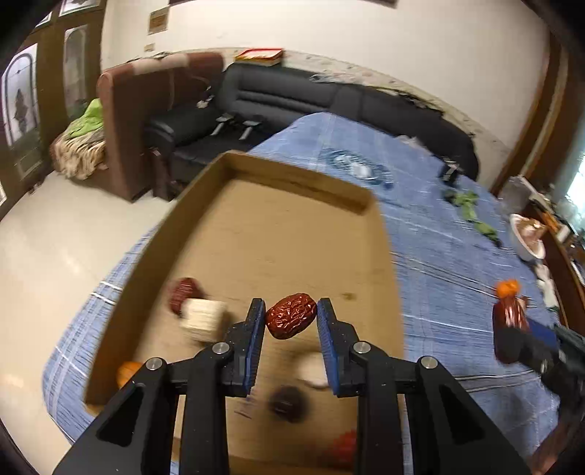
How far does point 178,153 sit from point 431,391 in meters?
1.281

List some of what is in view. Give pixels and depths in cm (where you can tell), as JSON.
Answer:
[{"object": "blurred dark fruit", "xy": [289, 400], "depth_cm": 11.9}, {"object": "orange", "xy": [128, 373]}, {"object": "wrinkled red date", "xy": [291, 316], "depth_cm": 11.3}, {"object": "shallow cardboard tray", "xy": [293, 175], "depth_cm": 27.5}]

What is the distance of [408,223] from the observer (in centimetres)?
31.7

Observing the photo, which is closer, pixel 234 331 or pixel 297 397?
pixel 234 331

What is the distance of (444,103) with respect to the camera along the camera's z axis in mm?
1027

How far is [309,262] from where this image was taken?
0.221m

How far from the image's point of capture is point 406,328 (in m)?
0.195

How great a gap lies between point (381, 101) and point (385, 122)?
14.4cm

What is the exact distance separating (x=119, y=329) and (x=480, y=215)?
703mm

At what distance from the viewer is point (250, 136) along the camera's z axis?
1169mm

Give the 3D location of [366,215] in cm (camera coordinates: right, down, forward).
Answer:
(9.9, -4.1, 28.6)

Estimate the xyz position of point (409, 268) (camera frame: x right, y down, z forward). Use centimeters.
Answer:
(14.7, 2.8, 25.3)

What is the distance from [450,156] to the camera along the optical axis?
1.069 m

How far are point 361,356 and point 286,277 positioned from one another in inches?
5.35

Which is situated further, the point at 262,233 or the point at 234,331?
the point at 262,233

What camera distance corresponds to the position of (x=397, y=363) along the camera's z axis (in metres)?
0.071

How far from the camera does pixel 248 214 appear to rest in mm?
245

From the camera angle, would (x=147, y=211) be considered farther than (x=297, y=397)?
Yes
